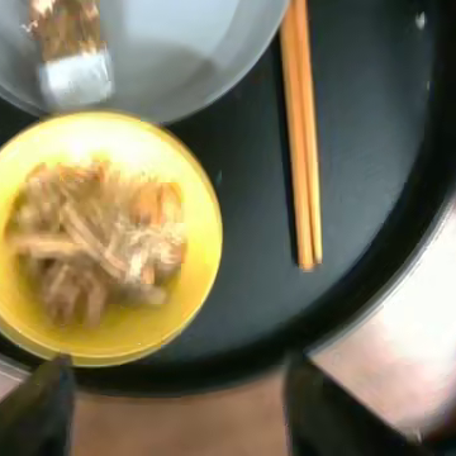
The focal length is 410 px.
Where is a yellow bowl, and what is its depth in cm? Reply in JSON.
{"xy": [72, 137], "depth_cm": 21.2}
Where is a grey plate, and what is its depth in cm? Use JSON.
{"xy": [188, 44], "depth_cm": 23.6}
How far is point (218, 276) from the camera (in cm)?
26.5
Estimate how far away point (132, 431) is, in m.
0.28
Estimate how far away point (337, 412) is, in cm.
6.6
